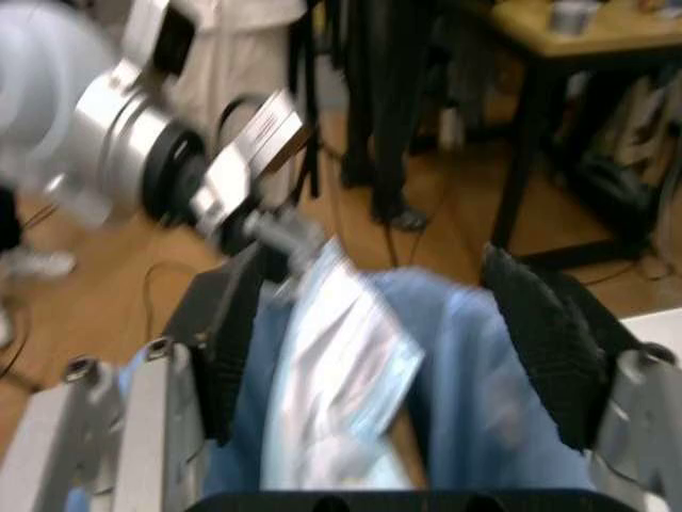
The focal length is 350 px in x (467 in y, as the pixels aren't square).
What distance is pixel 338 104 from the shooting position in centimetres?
241.2

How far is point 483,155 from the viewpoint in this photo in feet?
6.61

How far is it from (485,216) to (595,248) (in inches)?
17.69

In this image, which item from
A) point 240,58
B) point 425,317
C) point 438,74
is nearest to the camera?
point 425,317

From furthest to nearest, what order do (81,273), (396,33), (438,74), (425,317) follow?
(438,74), (81,273), (396,33), (425,317)

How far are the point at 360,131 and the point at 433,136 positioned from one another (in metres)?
0.58

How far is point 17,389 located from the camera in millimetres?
1160

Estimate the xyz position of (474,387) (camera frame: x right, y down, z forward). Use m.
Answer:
(0.100, 0.071, 0.245)

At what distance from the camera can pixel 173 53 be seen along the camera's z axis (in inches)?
13.79

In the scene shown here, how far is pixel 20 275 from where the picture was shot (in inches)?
57.63

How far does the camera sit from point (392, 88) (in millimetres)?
1319

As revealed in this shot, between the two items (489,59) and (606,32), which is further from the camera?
(489,59)

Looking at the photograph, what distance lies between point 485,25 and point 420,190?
0.71m

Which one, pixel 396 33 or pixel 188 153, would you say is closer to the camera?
pixel 188 153

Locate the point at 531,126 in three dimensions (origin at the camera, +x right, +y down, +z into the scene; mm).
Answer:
(596, -290, 1040)

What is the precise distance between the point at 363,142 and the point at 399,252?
437mm

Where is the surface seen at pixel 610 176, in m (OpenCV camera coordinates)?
(1.226, -0.257, 1.519)

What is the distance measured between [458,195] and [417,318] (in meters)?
1.62

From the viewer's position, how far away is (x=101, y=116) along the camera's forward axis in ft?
0.89

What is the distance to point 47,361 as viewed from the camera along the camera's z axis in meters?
1.22

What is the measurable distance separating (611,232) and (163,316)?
6.485 ft

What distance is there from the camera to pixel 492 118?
88.58 inches

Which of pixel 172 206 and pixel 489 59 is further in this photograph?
pixel 489 59
